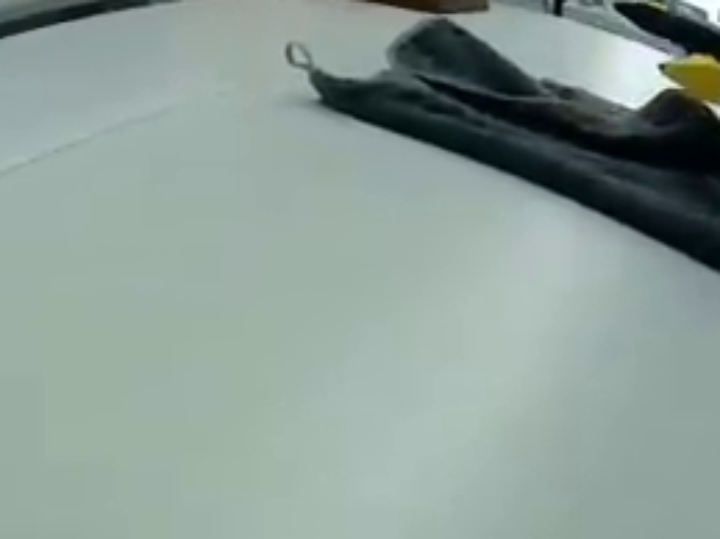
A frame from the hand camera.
**Where along the depth axis is the spot at pixel [490, 18], counting from the camera? Reply in plain English.**
The spot at pixel [490, 18] sits 49.8 inches from the camera.

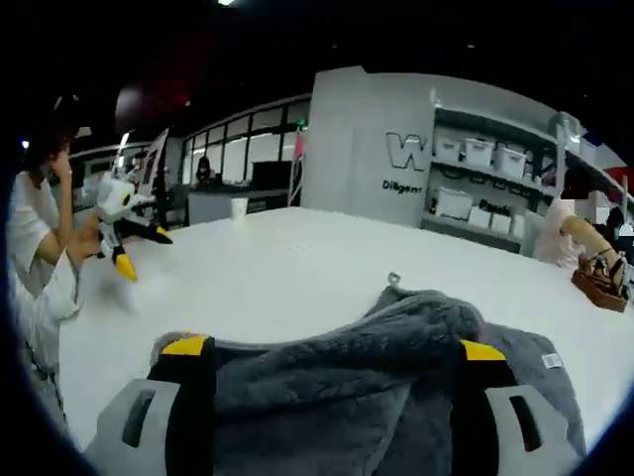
**Where along the depth axis is the spot at pixel [388, 334], counting from the camera? Reply in plain English.**
The spot at pixel [388, 334] sits 6.6 inches from the camera.

